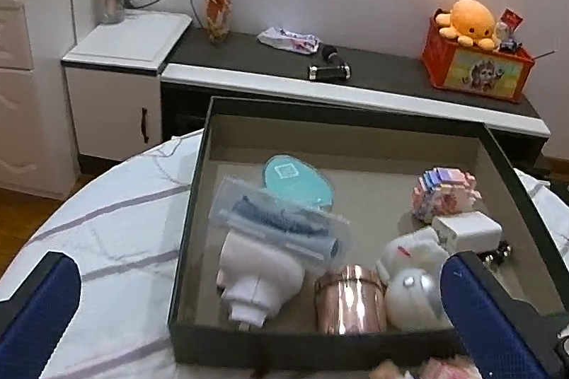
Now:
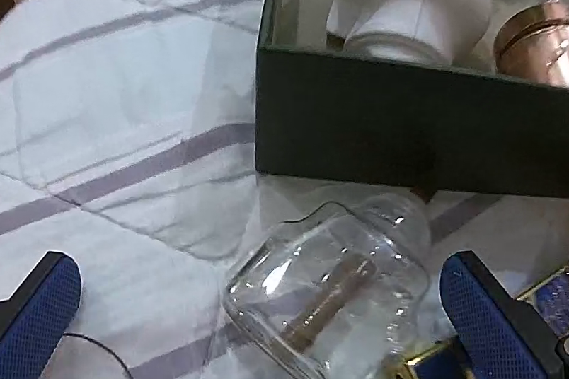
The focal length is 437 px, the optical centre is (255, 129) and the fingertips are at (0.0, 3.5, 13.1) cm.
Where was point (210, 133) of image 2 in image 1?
[152, 344]
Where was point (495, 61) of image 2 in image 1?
[313, 298]
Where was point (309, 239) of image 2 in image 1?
out of view
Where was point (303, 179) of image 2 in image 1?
[200, 366]
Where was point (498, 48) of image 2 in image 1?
[315, 290]
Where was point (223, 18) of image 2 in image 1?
[159, 272]
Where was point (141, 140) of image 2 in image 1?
[115, 346]
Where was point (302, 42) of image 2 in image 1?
[202, 289]
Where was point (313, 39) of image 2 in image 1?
[209, 288]
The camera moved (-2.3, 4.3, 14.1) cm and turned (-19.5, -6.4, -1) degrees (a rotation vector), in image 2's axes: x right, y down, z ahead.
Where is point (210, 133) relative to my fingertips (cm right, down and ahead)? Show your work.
In image 1: (152, 344)
Lens distortion: too large to triangulate
Depth by eye ≈ 14.4 cm
Right of the camera = (x − centre x) × depth / focal length = (210 − 255) × 14.4 / 437 = -1.5 cm
Down from the camera = (y − centre y) × depth / focal length = (133 − 129) × 14.4 / 437 = 0.1 cm
Offset = (right, down, depth) − fingertips = (-1.5, 0.1, 14.4) − (0.0, 3.5, 13.1) = (-1.5, -3.4, 1.3) cm
Would the fingertips close on that exact spot? no
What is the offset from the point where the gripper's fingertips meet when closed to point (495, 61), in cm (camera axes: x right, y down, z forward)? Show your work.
In image 1: (313, 298)
Lens distortion: too large to triangulate
Depth by eye ≈ 14.8 cm
Right of the camera ≈ 9.2 cm
Down from the camera ≈ -2.6 cm
Offset = (right, down, depth) − fingertips = (9.2, -2.6, 14.8) − (0.0, 3.5, 13.1) = (9.2, -6.1, 1.7) cm
Would the fingertips close on that exact spot? no
